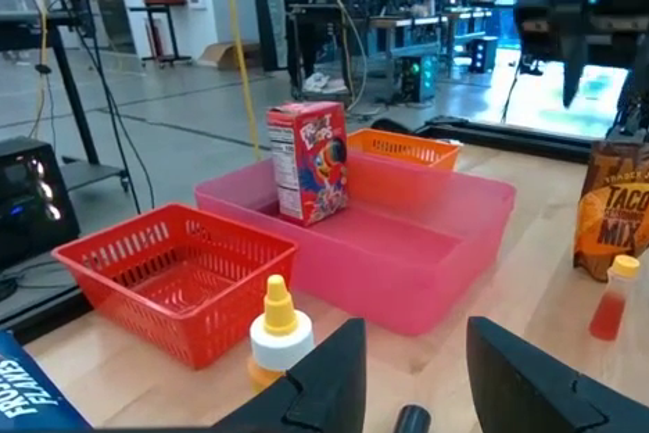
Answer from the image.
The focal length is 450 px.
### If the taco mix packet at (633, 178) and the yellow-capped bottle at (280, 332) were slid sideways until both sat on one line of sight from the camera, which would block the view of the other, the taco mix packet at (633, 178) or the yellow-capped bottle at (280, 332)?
The yellow-capped bottle.

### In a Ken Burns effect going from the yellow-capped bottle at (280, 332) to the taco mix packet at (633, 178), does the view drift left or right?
Right.

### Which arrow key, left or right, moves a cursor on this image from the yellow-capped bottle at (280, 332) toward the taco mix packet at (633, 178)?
Right.

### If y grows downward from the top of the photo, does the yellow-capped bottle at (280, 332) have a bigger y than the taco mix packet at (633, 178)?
Yes.

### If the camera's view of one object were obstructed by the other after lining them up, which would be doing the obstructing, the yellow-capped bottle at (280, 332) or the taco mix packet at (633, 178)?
The yellow-capped bottle.

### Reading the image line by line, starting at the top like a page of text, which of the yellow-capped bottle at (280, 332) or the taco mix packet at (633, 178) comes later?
The yellow-capped bottle.

